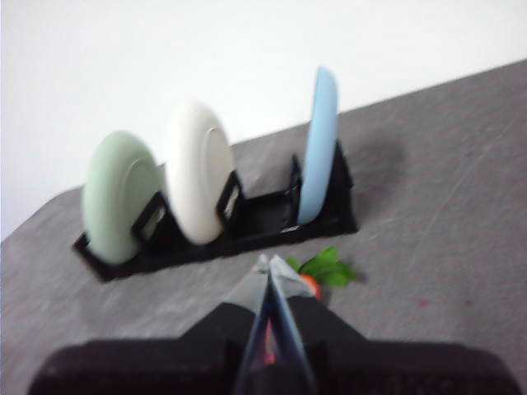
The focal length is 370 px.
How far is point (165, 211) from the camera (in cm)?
60.9
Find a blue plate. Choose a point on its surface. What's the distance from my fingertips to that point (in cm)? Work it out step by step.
Where the fingertips would meet: pixel (269, 267), depth ≈ 13.4 cm
Blue plate: pixel (317, 164), depth ≈ 38.9 cm
Ahead = object depth − fingertip depth = 38.9 − 13.4 = 25.5 cm
Right of the fingertips ≈ 5.0 cm
Down from the fingertips ≈ -6.0 cm
Straight-line distance = √(ahead² + right² + down²) = √(25.5² + 5.0² + (-6.0)²) = 26.7 cm
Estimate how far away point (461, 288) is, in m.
0.34
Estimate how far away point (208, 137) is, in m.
0.47
